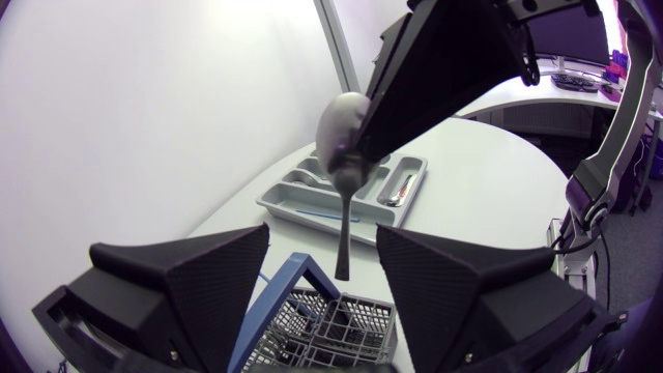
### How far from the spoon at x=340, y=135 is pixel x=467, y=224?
Approx. 41.4 centimeters.

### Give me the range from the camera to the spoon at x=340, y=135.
Approx. 8.9 centimeters.

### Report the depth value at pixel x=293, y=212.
Approx. 50.2 centimeters.

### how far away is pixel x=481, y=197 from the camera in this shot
Approx. 41.7 centimeters.

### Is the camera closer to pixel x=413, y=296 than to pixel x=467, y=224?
Yes.

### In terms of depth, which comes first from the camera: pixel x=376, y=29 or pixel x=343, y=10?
Pixel x=343, y=10.

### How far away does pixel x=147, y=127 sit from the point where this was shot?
Approx. 54.4 centimeters.

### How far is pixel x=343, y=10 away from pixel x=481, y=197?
Approx. 137.6 centimeters.

